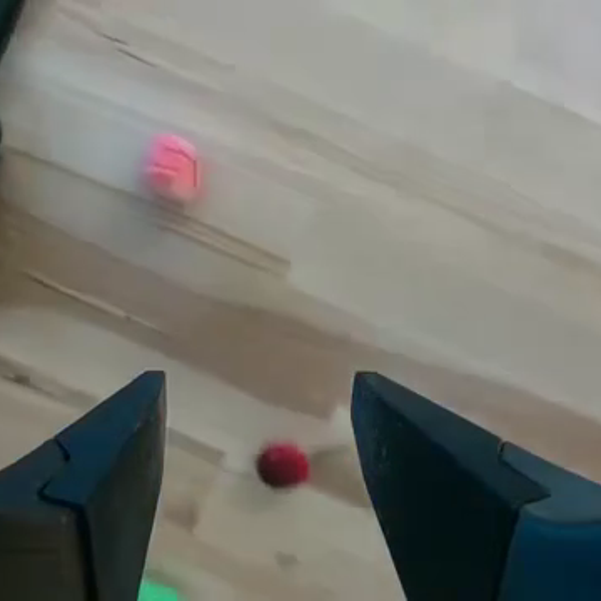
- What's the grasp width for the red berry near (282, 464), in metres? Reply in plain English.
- The real width of the red berry near (282, 464) is roughly 0.027 metres.
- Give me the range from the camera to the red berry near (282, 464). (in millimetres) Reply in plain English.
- The red berry near (282, 464) has a depth from the camera of 268 millimetres.
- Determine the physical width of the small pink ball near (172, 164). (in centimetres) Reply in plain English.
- Width-wise, the small pink ball near (172, 164) comes in at 3.0 centimetres.
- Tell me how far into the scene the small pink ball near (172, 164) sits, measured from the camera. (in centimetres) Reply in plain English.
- From where the picture was taken, the small pink ball near (172, 164) is about 27.6 centimetres away.
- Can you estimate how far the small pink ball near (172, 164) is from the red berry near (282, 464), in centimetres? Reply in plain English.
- In the real scene, the red berry near (282, 464) and the small pink ball near (172, 164) are separated by 16.1 centimetres, point to point.
